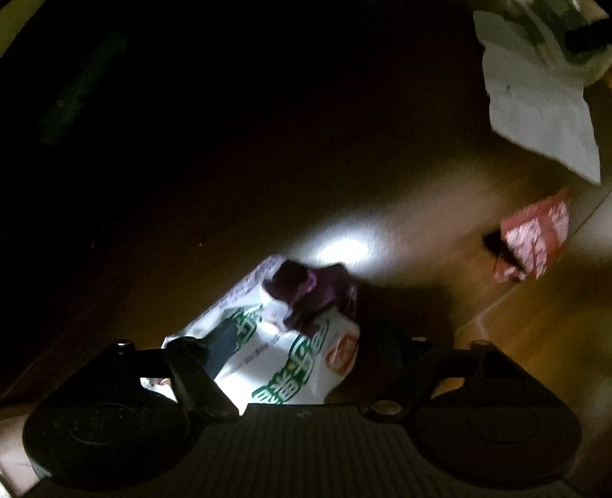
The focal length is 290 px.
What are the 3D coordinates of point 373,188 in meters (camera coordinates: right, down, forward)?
(0.041, -0.039, 0.159)

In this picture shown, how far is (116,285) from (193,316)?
74 millimetres

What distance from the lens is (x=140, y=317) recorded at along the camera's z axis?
180mm

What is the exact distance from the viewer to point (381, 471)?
0.139 ft

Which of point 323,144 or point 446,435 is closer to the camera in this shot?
point 446,435

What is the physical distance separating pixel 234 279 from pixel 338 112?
12.2 cm

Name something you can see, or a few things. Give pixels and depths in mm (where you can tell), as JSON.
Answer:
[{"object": "wooden floor", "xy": [516, 344], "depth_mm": 142}, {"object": "white paper", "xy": [535, 103]}, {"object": "white wrapper", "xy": [267, 344]}]

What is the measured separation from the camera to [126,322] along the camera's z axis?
0.183 meters

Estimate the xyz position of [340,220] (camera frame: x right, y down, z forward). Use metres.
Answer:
(0.022, -0.020, 0.161)

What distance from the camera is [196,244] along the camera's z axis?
0.572 ft

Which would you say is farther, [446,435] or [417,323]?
[417,323]

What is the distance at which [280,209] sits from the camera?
166 millimetres

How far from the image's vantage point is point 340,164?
16.2 centimetres

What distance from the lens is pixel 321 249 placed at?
163mm

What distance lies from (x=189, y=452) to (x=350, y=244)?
0.134 m

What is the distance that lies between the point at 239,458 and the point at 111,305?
196 mm

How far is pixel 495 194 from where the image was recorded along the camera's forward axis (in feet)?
0.483
